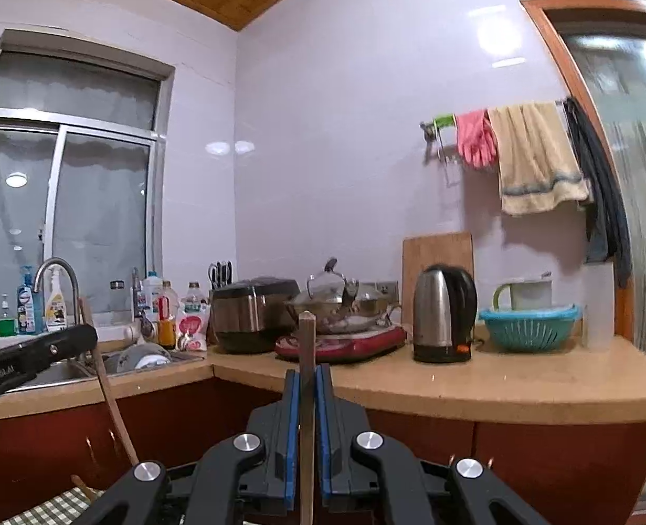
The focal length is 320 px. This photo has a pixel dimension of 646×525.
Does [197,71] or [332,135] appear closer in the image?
[332,135]

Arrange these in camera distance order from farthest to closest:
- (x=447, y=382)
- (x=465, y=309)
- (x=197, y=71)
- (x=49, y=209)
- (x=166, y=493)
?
(x=197, y=71) → (x=49, y=209) → (x=465, y=309) → (x=447, y=382) → (x=166, y=493)

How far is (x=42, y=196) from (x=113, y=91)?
30.44 inches

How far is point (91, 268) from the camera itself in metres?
1.243

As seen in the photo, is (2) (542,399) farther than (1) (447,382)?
No

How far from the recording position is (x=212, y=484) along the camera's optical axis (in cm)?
5.4

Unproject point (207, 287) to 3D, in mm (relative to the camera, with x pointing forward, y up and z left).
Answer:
(1314, -103, 493)

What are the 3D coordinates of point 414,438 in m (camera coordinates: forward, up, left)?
(0.514, -0.318, -0.175)

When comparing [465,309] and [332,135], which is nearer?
[465,309]

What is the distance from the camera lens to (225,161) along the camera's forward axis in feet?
5.746

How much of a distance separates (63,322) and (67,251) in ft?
1.222

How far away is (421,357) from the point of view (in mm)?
737

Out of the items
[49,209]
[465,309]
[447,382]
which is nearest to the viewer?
[447,382]

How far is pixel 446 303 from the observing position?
0.709 meters

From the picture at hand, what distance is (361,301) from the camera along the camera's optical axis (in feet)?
2.768

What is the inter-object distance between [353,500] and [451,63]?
1404 mm

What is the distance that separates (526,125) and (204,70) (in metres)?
1.785

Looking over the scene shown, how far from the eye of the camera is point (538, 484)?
361mm

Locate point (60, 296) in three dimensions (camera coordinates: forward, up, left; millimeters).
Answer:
(984, -104, 1064)

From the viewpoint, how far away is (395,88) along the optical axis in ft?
3.902

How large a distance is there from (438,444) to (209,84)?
2089mm

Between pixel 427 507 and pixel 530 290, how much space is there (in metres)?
0.849

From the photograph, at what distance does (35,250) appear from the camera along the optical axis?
0.988 m
